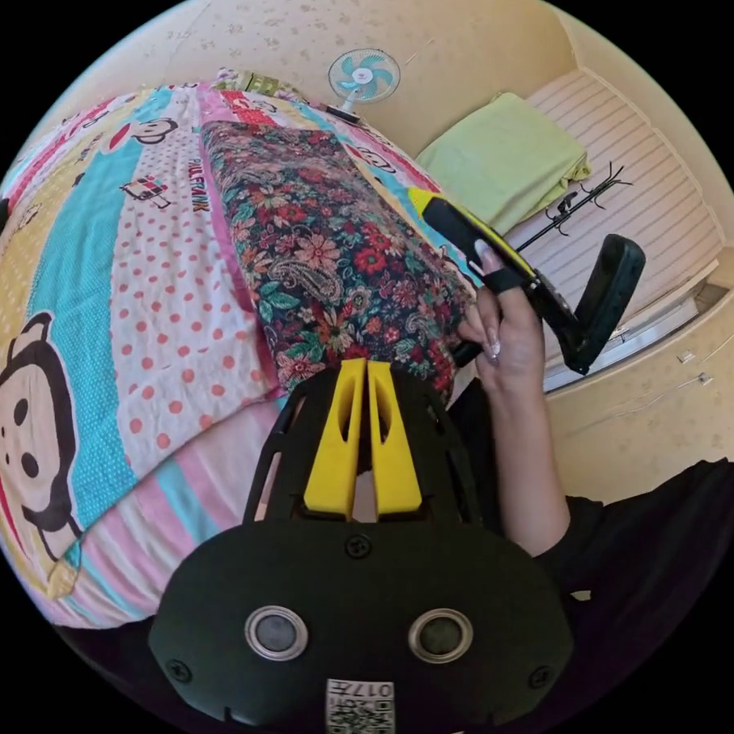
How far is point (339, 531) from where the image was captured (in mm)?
50

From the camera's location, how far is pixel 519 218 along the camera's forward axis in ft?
4.78

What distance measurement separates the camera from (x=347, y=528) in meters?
0.05

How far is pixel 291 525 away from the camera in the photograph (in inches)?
1.97

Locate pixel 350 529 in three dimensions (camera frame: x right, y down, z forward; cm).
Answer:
(-0.5, 4.2, 5.0)

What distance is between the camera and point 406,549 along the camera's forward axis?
0.05 meters

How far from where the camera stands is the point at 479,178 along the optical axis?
136.5 cm

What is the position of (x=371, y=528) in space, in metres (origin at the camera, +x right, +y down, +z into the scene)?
(0.001, 0.042, 0.050)

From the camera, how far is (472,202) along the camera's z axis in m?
1.51

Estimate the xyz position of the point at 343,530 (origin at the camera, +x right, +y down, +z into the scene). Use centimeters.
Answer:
(-0.6, 4.2, 5.0)

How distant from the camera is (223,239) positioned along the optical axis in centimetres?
19.7

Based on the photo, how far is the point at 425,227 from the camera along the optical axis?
510 mm
